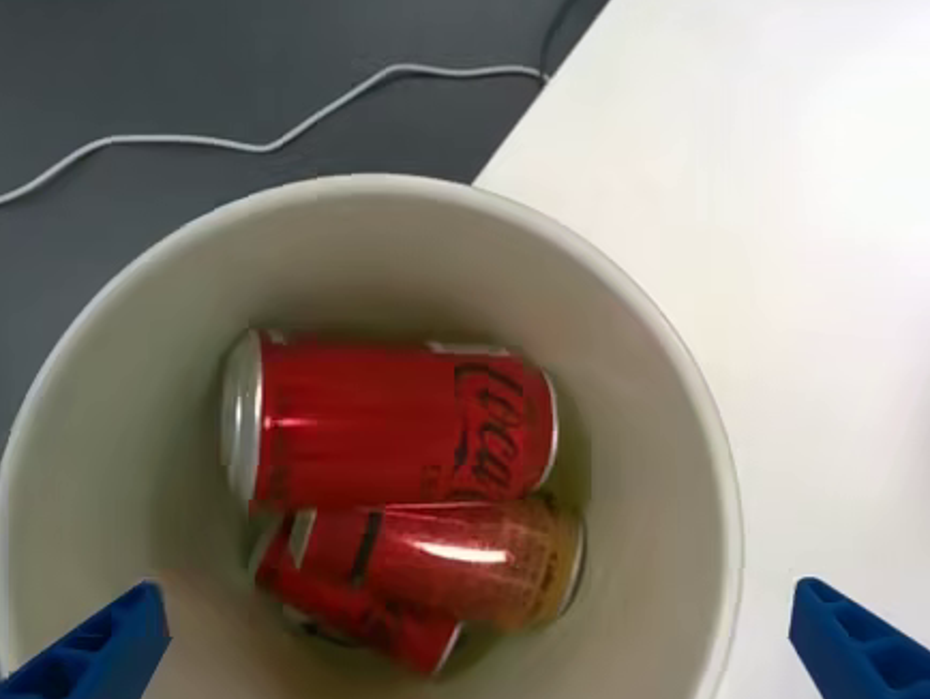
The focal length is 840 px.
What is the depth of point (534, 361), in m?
0.344
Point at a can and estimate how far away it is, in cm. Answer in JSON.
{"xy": [305, 421], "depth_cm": 28.8}
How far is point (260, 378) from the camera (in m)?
0.285
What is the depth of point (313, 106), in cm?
129.9
